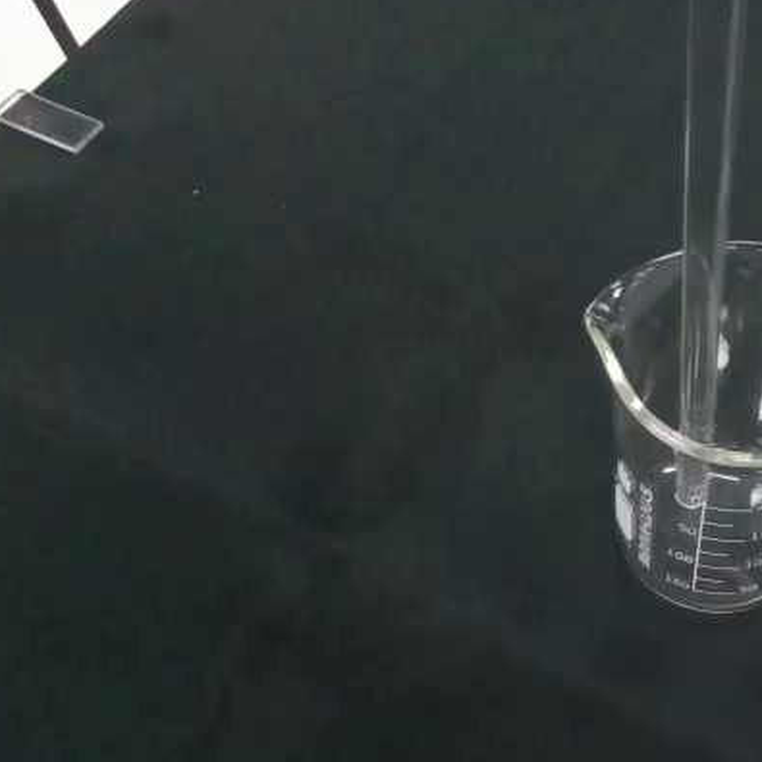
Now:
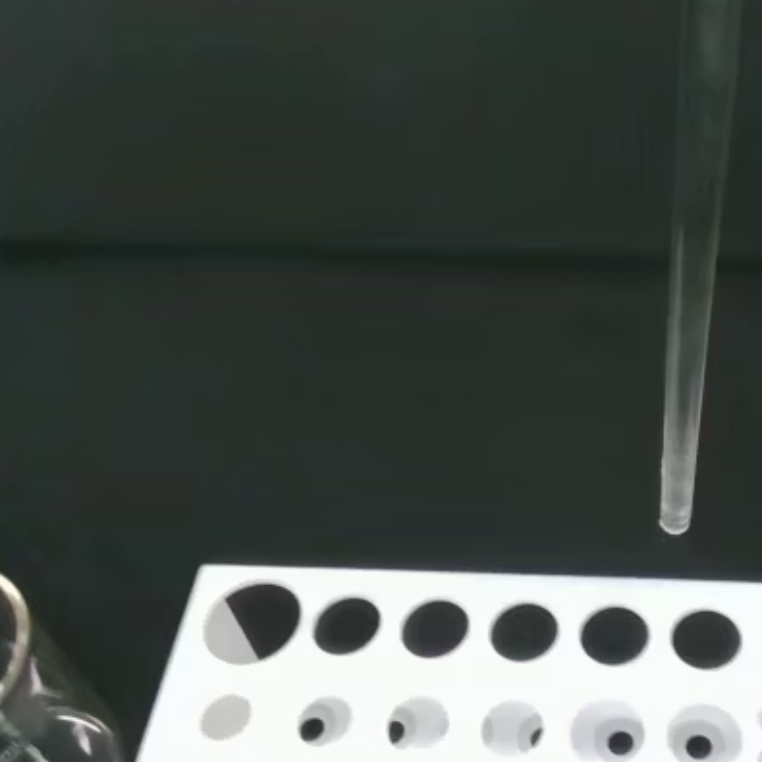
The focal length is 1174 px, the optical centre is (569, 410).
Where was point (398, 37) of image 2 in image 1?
out of view
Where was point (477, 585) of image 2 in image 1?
out of view
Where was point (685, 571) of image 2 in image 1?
out of view
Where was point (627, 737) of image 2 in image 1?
out of view
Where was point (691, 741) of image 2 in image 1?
out of view
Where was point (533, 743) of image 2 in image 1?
out of view
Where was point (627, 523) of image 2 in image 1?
out of view
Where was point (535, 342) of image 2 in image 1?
out of view
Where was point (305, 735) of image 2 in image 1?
out of view
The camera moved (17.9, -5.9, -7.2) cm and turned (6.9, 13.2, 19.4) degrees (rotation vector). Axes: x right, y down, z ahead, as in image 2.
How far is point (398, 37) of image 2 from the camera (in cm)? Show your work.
Match in image 1: out of view, so can't triangulate
Depth ≈ 74.5 cm
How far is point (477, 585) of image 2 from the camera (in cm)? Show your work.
Match in image 1: out of view, so can't triangulate
Depth ≈ 38.8 cm
